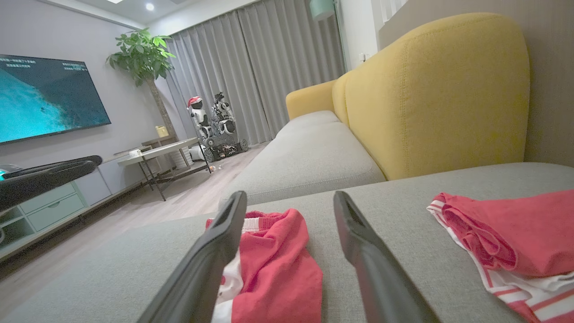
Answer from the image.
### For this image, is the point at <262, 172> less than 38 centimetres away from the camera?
No.

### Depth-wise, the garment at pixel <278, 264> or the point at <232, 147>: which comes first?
The garment at pixel <278, 264>.

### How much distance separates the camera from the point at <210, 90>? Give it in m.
3.804 metres.

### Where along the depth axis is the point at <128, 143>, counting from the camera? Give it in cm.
282.5 centimetres.

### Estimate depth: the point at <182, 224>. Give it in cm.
52.2 centimetres.

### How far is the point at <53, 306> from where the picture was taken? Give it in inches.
13.6 inches.

